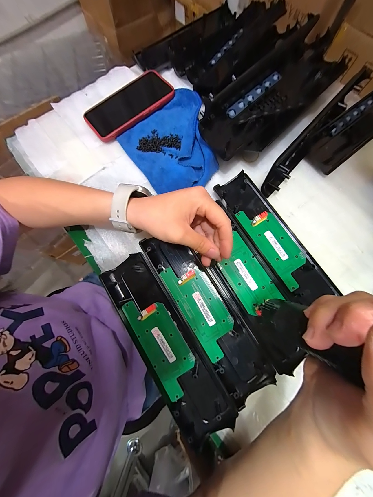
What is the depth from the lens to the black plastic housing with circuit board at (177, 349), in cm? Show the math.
Opposite edges: (117, 267), (216, 431)
Actual span across the view: about 26.4 cm
Apparent span = sqrt((216 - 117)^2 + (431 - 267)^2) = 192 px
Focal length: about 180 px
Distance = focal length * actual span / apparent span = 180 * 26.4 / 192 = 24.8 cm
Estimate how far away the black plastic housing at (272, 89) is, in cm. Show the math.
Opposite edges: (200, 134), (328, 34)
Actual span across the view: about 27.4 cm
Apparent span = sqrt((328 - 200)^2 + (134 - 34)^2) = 162 px
Distance = focal length * actual span / apparent span = 180 * 27.4 / 162 = 30.4 cm
